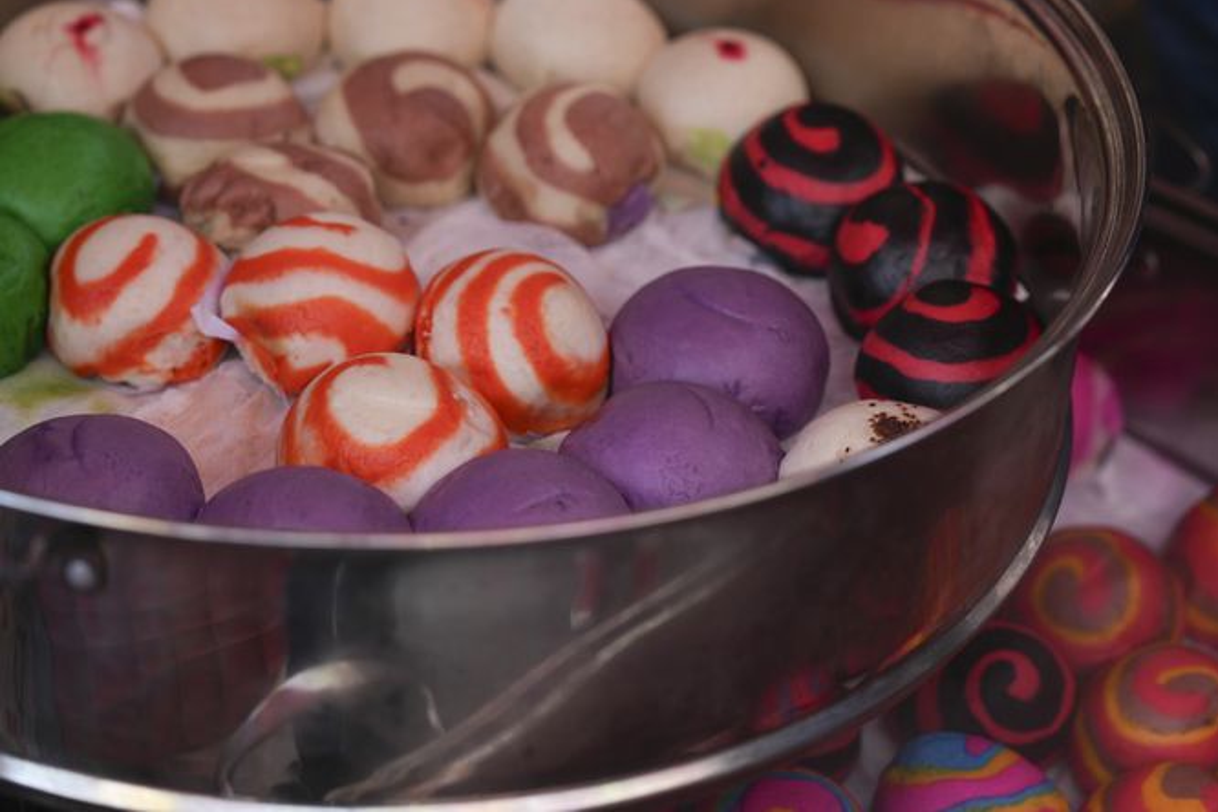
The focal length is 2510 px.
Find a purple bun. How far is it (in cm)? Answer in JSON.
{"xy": [675, 445], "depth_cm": 82.2}
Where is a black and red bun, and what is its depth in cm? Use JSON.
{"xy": [803, 180], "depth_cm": 96.4}
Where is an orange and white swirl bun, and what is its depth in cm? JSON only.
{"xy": [390, 425], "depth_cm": 81.9}
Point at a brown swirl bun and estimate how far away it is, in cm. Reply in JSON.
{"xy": [275, 191], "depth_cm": 92.8}
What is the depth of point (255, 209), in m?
0.927
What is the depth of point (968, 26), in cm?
99.1
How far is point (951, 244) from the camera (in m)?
0.927
